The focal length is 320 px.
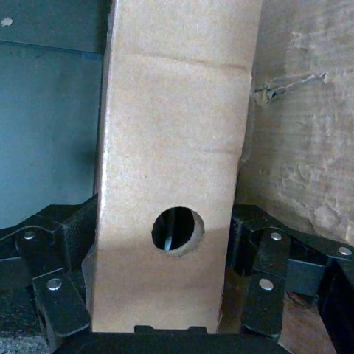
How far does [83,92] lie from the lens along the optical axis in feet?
0.80

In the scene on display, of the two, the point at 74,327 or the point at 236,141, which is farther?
the point at 236,141

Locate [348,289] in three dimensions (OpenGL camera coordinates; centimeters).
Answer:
(4.8, -3.2, -9.7)

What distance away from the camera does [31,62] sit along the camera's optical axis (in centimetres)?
22.5

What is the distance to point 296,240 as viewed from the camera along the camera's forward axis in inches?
4.64

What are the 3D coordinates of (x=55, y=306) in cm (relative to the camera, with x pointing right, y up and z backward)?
(-3.0, -3.2, -7.5)

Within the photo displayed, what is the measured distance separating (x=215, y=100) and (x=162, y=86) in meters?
0.02

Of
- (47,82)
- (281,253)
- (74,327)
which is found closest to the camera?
(74,327)

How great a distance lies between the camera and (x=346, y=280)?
0.323 feet

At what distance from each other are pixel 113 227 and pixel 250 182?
79 millimetres

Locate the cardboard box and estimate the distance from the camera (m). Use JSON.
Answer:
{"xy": [167, 170], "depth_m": 0.120}

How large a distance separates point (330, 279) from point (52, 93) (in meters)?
0.21

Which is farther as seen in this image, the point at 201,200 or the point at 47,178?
the point at 47,178

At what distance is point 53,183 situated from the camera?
0.822ft

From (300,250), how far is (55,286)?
8.1 cm

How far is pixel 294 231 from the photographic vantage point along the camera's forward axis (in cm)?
12.2

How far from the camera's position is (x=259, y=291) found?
89mm

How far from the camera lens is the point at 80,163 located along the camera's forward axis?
25.4 cm
